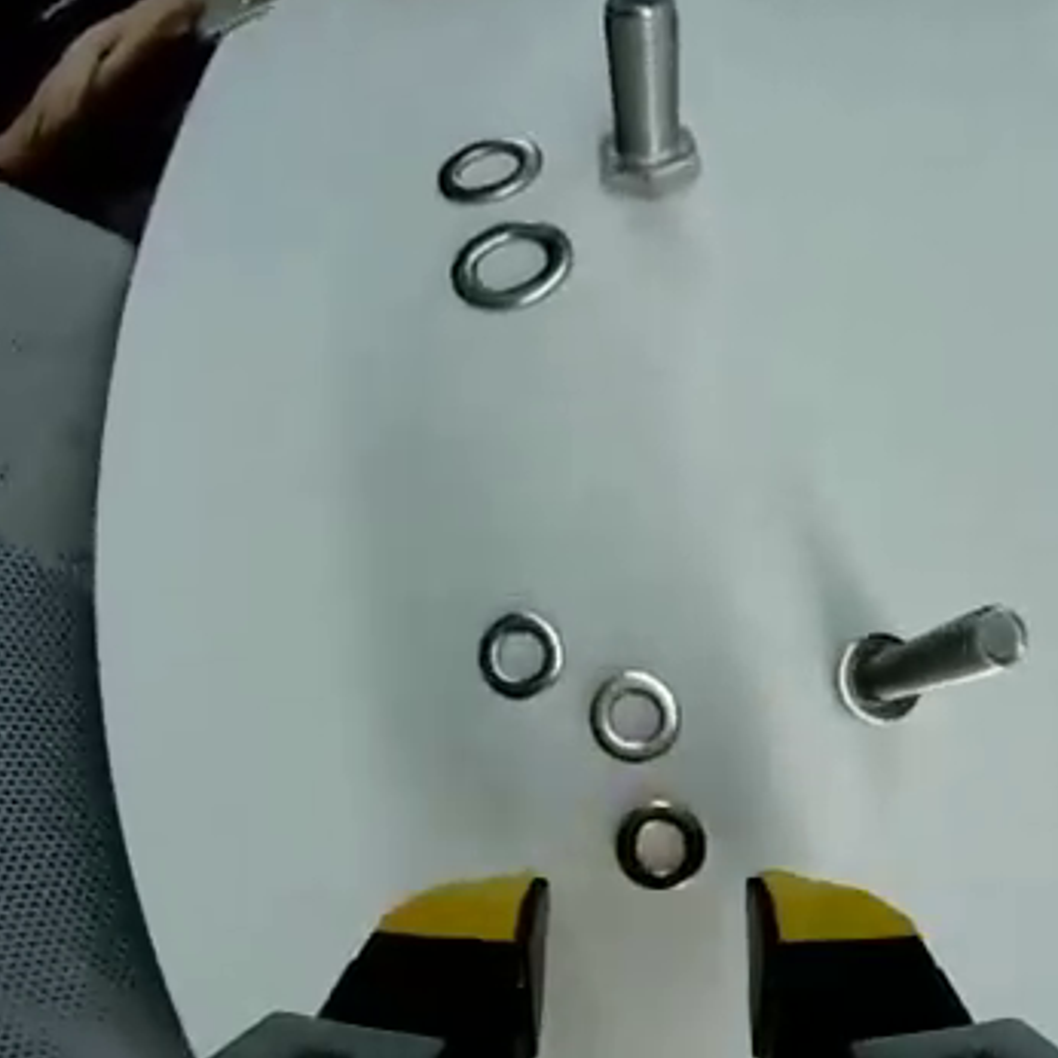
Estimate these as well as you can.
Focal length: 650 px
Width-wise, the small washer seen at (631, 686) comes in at 2 cm.
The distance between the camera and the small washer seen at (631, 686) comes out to 14 cm.
